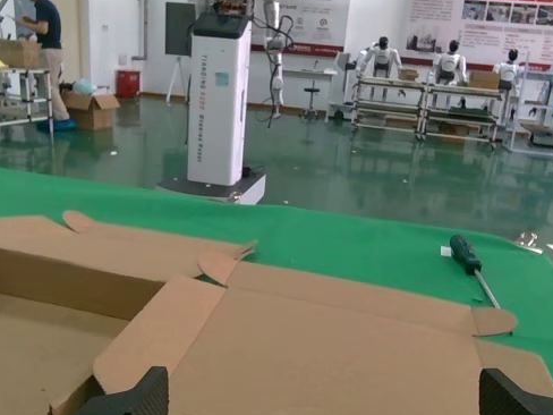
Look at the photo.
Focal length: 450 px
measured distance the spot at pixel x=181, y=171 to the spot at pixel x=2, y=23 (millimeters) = 2924
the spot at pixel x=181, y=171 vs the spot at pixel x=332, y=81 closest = spot at pixel x=181, y=171
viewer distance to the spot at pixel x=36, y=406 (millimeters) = 356
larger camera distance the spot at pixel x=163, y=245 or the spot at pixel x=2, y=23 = spot at pixel x=2, y=23
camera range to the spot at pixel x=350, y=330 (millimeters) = 460
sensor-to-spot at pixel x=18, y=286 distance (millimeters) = 495
